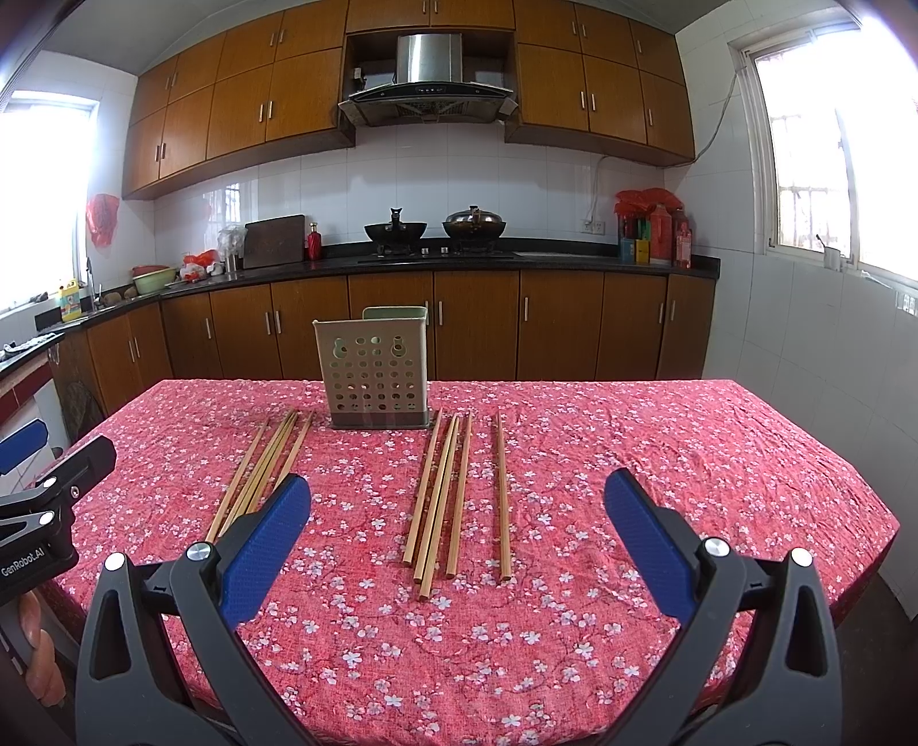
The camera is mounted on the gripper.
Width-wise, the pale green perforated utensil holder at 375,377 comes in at 12 centimeters.
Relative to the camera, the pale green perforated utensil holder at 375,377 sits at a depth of 39 centimeters.
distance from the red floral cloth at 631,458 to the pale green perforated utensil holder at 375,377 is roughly 30 centimeters
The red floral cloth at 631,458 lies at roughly 35 centimeters from the camera.
